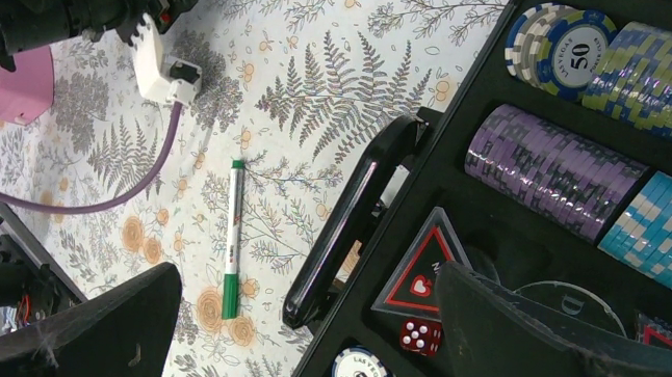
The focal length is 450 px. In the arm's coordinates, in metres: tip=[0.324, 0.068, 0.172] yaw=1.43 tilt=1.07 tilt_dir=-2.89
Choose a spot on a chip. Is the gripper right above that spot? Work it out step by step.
Chip: pixel (359, 376)
Spot straight below the gripper: (464, 258)
Error right in the picture ≈ -0.050 m
Error up in the picture ≈ -0.070 m
Picture right, in the arm's axes = (cos(yaw), sin(yaw)) = (cos(1.43), sin(1.43)) = (0.140, 0.990)
Picture up, in the arm's axes = (-sin(yaw), cos(yaw)) = (-0.990, 0.140)
Move = error right * picture right + error up * picture up = -0.050 * (0.140, 0.990) + (-0.070) * (-0.990, 0.140) = (0.062, -0.059) m
Target = tip + move = (0.324, 0.068) + (0.062, -0.059) = (0.386, 0.009) m
Length of the move = sqrt(0.062^2 + (-0.059)^2) = 0.086 m
Lined up (within 0.02 m)? 0.086 >= 0.02, so no
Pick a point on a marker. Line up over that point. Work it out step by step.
Marker: pixel (236, 174)
Spot straight below the gripper: (464, 258)
Error right in the picture ≈ -0.192 m
Error up in the picture ≈ 0.072 m
Picture right, in the arm's axes = (cos(yaw), sin(yaw)) = (cos(1.43), sin(1.43)) = (0.140, 0.990)
Picture up, in the arm's axes = (-sin(yaw), cos(yaw)) = (-0.990, 0.140)
Move = error right * picture right + error up * picture up = -0.192 * (0.140, 0.990) + 0.072 * (-0.990, 0.140) = (-0.098, -0.180) m
Target = tip + move = (0.324, 0.068) + (-0.098, -0.180) = (0.226, -0.112) m
Length of the move = sqrt((-0.098)^2 + (-0.180)^2) = 0.205 m
Lined up already (within 0.02 m)? 0.205 >= 0.02, so no
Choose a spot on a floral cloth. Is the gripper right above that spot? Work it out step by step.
Floral cloth: pixel (332, 45)
Spot straight below the gripper: (464, 258)
Error right in the picture ≈ -0.095 m
Error up in the picture ≈ 0.165 m
Picture right, in the arm's axes = (cos(yaw), sin(yaw)) = (cos(1.43), sin(1.43)) = (0.140, 0.990)
Picture up, in the arm's axes = (-sin(yaw), cos(yaw)) = (-0.990, 0.140)
Move = error right * picture right + error up * picture up = -0.095 * (0.140, 0.990) + 0.165 * (-0.990, 0.140) = (-0.177, -0.071) m
Target = tip + move = (0.324, 0.068) + (-0.177, -0.071) = (0.147, -0.003) m
Length of the move = sqrt((-0.177)^2 + (-0.071)^2) = 0.191 m
Lined up (within 0.02 m)? 0.191 >= 0.02, so no
